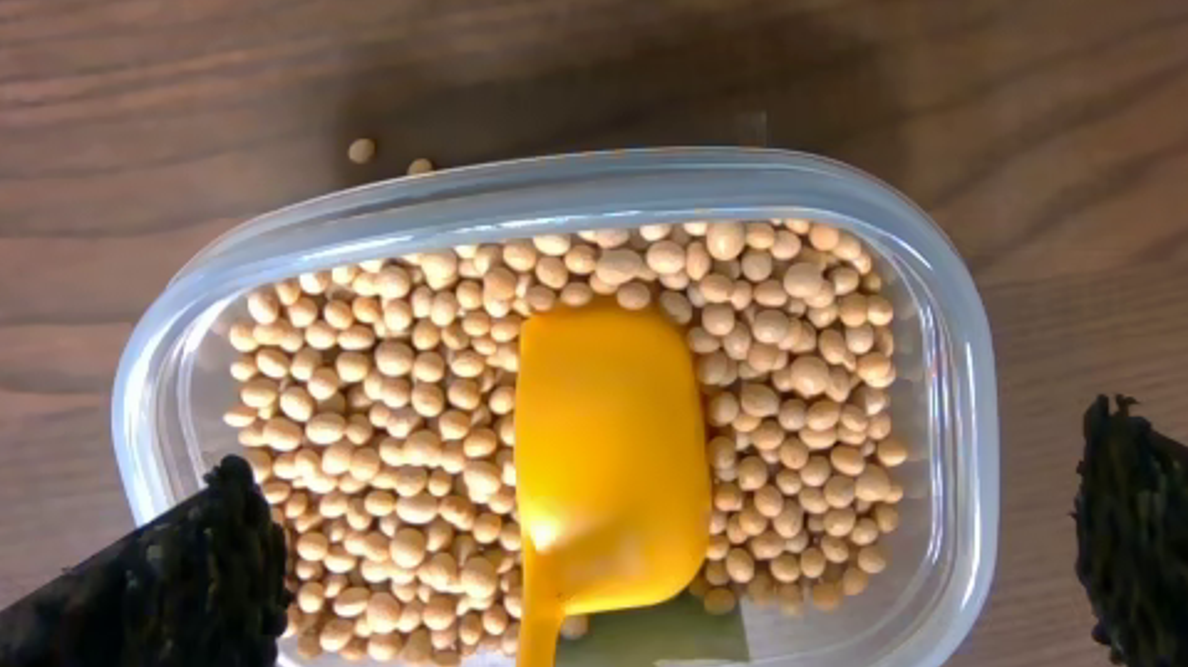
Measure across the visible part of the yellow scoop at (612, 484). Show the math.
True span ≈ 5.9 cm
Edge pixels: (610, 306), (614, 608)
Span in pixels = √((614 − 610)² + (608 − 306)²) = 302 px
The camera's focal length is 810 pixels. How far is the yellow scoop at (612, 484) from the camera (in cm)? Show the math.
Depth = focal length × true span / span in pixels = 810 × 5.9 / 302 = 15.8 cm
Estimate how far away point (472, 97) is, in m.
0.203
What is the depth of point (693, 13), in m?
0.199
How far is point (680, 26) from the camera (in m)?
0.199
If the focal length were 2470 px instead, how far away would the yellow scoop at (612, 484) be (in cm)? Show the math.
Depth = focal length × true span / span in pixels = 2470 × 5.9 / 302 = 48.3 cm
